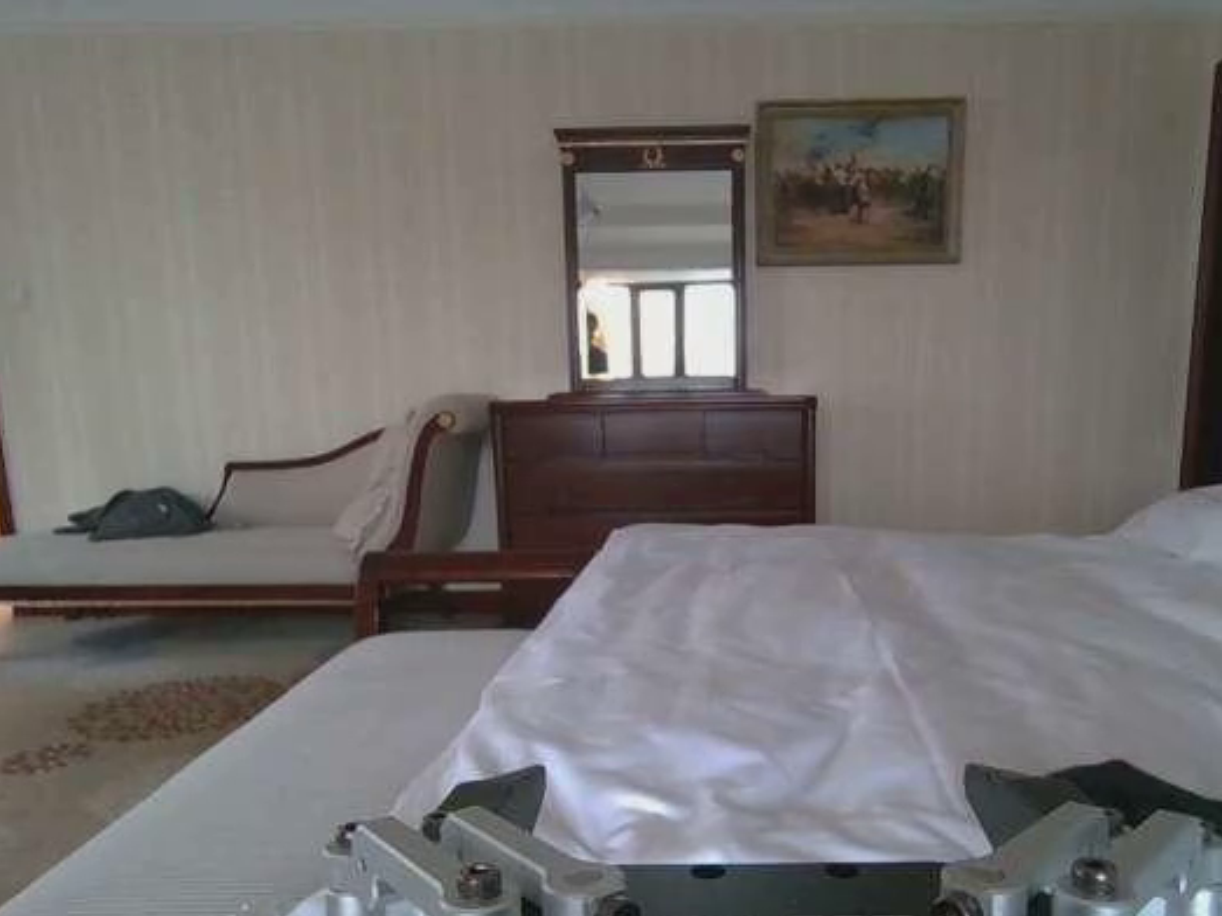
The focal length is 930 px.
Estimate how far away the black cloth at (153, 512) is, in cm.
369.9
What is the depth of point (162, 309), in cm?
361.8
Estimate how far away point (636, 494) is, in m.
3.300
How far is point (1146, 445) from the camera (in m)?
3.717
